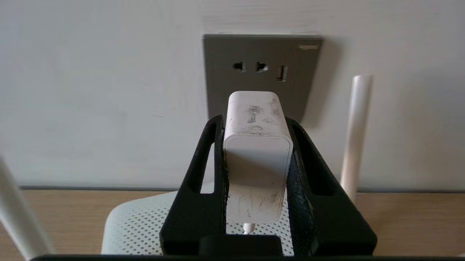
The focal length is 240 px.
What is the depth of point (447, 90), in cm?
20.8
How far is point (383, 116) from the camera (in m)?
0.224
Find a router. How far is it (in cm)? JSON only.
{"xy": [145, 224], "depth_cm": 24.8}
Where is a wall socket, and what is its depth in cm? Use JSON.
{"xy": [262, 73], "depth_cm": 18.8}
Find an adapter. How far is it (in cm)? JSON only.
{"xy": [257, 145], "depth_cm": 9.6}
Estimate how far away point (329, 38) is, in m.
0.178
